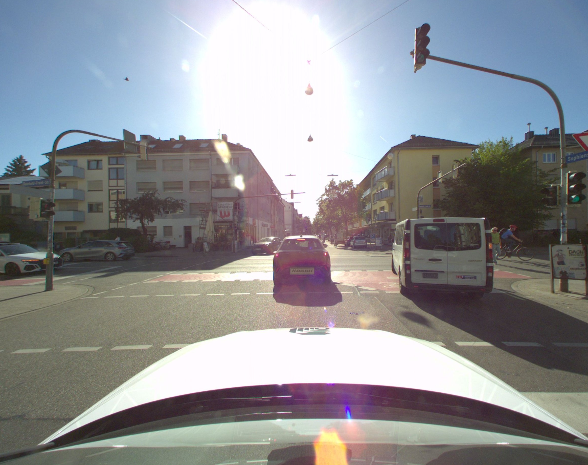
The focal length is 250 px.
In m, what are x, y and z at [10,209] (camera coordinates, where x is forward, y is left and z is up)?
(32.97, 35.80, 2.91)

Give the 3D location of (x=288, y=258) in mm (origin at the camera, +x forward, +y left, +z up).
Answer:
(7242, 137, -750)

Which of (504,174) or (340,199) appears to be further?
(340,199)

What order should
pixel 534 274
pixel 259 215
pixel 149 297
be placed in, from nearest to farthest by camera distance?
pixel 149 297
pixel 534 274
pixel 259 215

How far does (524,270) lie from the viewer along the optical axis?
954 centimetres

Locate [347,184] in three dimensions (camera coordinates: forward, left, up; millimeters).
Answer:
(39980, -8924, 7808)

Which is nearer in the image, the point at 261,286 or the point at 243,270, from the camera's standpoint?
the point at 261,286

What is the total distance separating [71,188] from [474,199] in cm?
4845

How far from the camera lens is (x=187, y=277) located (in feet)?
32.4

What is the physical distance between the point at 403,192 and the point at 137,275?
28.7 m

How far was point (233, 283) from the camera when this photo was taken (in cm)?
827

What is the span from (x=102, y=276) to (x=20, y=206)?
3461cm

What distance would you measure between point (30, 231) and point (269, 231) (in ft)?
105

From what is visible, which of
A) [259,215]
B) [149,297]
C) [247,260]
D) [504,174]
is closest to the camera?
[149,297]

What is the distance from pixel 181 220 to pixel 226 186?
7.51m

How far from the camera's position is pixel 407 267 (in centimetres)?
562

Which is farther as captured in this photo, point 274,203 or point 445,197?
point 274,203

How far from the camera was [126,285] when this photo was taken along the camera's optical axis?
8.98m

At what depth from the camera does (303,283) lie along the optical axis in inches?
300

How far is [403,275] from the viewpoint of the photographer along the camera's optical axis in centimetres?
571

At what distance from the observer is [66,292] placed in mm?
7862

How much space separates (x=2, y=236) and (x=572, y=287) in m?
42.6

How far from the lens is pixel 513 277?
821cm
